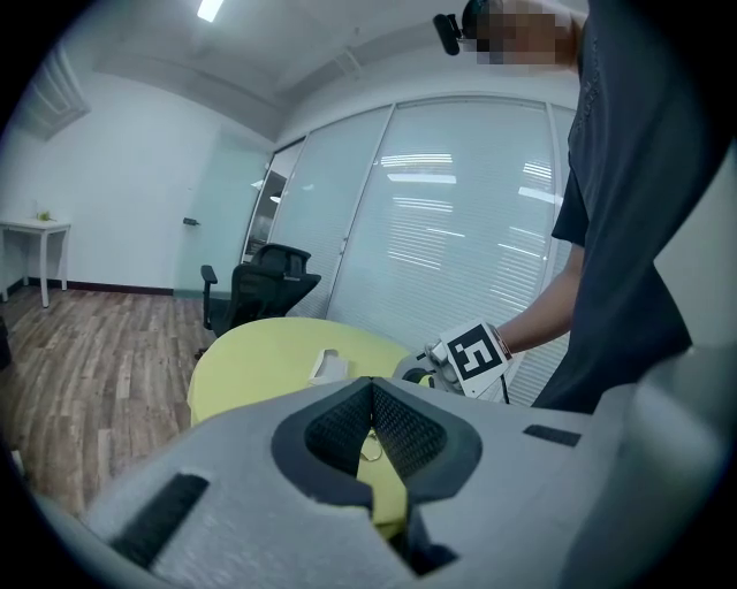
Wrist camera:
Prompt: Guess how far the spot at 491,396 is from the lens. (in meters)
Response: about 0.629 m

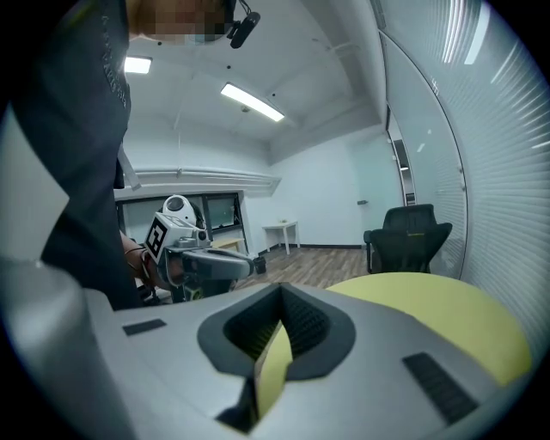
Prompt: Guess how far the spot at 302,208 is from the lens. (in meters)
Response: about 3.308 m

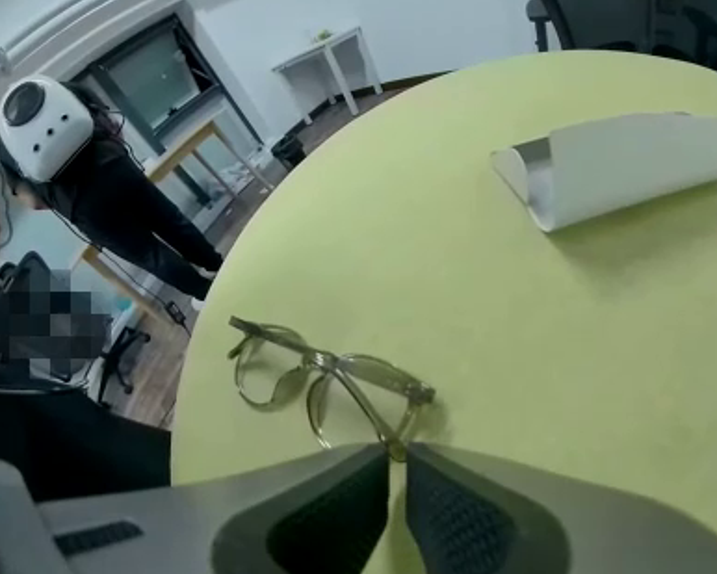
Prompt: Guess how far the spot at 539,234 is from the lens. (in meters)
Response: about 0.142 m

